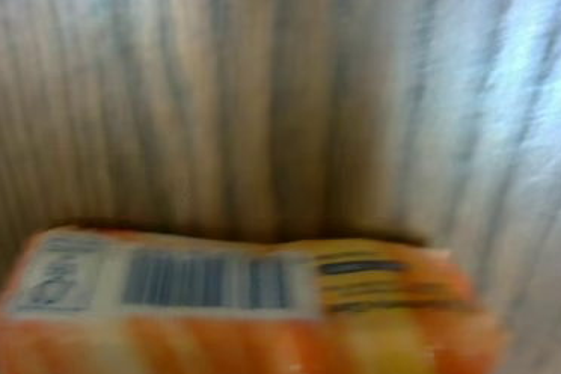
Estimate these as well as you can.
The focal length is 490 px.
1. Which half of the photo could you skip when looking for the barcode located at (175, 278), right or left?
Right.
2. Is the barcode lost if only the right half of the frame is kept?
Yes.
